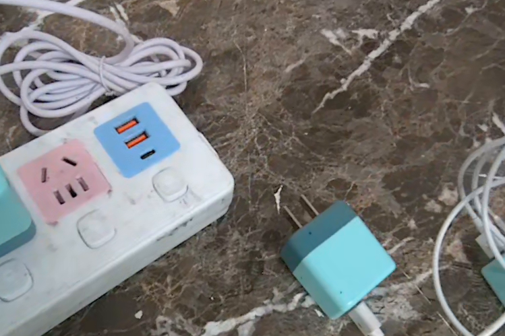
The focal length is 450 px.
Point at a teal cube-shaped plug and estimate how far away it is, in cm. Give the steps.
Position in the image: (337, 258)
Opposite edges: (308, 222), (366, 296)
Span in the image = sqrt((366 - 308)**2 + (296 - 222)**2) = 94 px
Real span ~ 4.5 cm
Distance from the camera = focal length * real span / span in the image = 450 * 4.5 / 94 = 21.5 cm
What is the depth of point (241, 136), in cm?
28.2
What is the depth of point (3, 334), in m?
0.19
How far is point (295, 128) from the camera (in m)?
0.29
